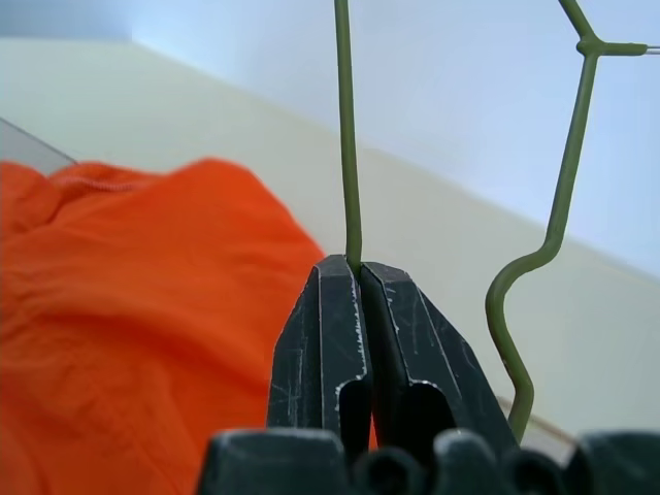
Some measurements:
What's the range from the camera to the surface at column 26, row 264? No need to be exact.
approx. 0.23 metres
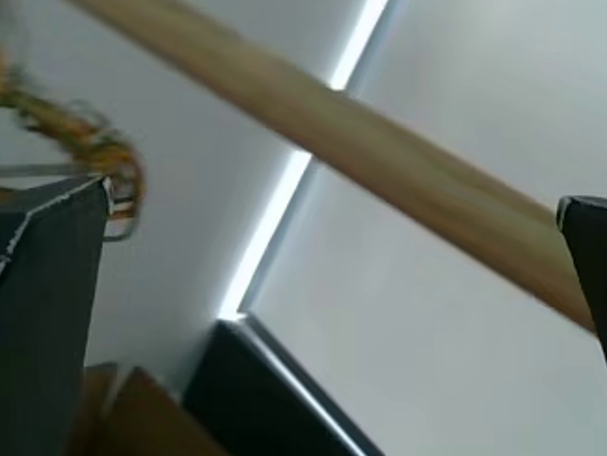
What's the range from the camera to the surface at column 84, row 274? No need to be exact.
approx. 0.09 metres
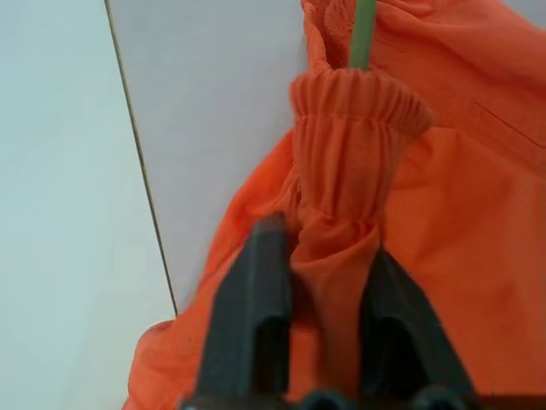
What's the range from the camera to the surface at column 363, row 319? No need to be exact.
approx. 0.06 metres
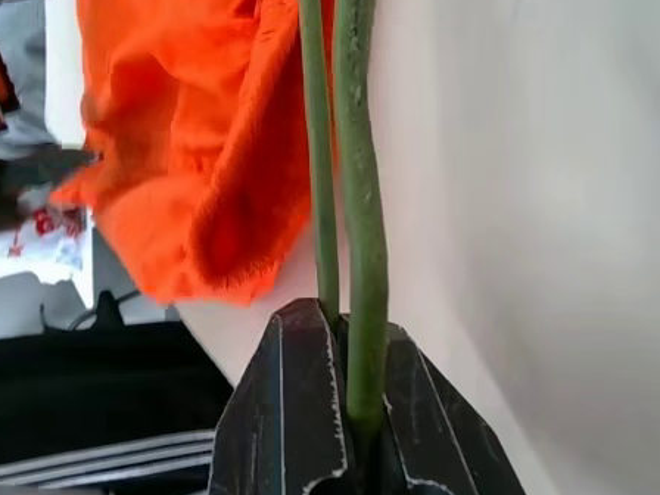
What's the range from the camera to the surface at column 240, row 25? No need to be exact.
approx. 0.18 metres
